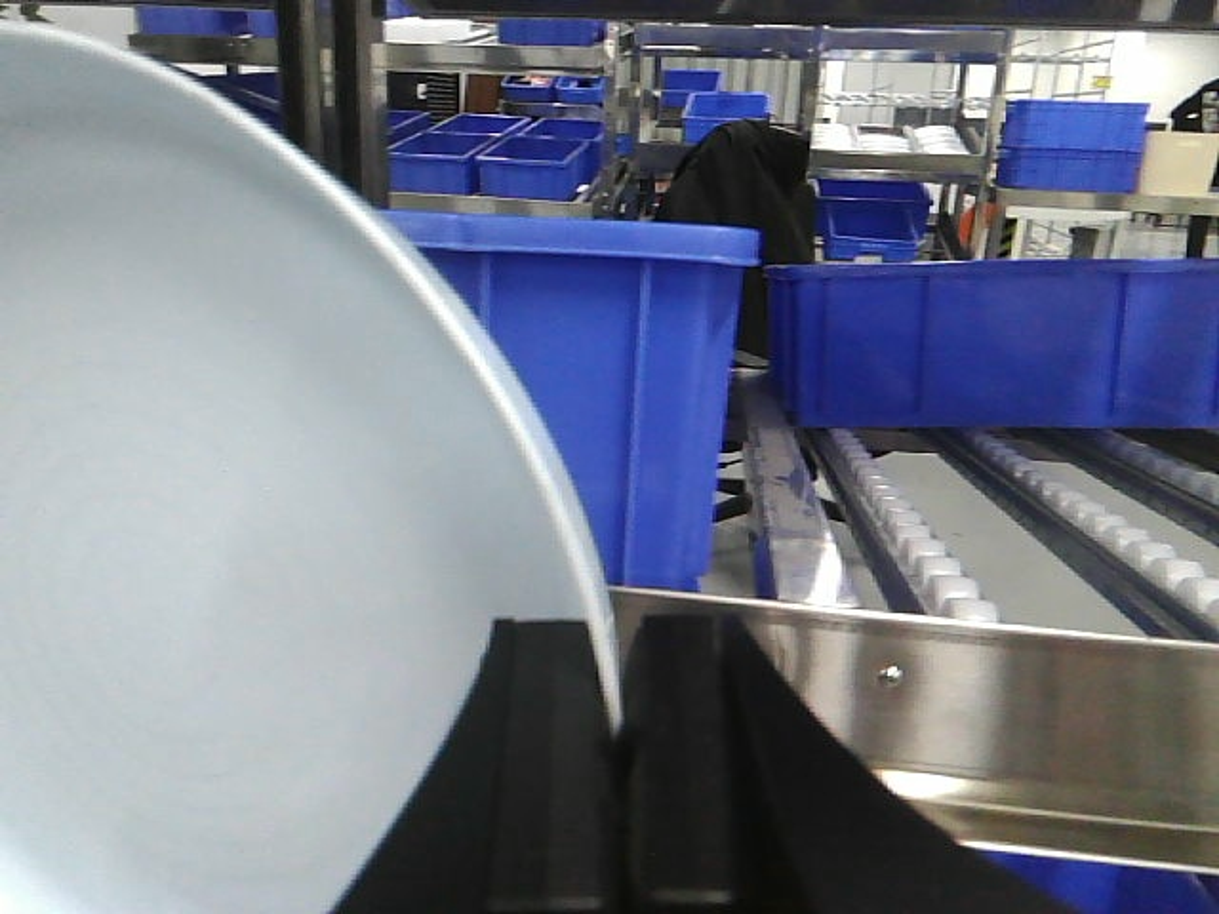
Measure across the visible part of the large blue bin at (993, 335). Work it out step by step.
True size ~ 16.6 cm
Opposite edges: (993, 261), (993, 425)
Size in the image = 425 - 261 = 164 px
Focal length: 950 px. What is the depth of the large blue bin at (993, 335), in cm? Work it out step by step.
Distance = focal length * true size / size in the image = 950 * 16.6 / 164 = 96.2 cm
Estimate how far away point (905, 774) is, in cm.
38.7
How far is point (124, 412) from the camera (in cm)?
15.1
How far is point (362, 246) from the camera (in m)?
0.129
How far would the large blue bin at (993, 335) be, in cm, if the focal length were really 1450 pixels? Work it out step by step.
Distance = focal length * true size / size in the image = 1450 * 16.6 / 164 = 146.8 cm
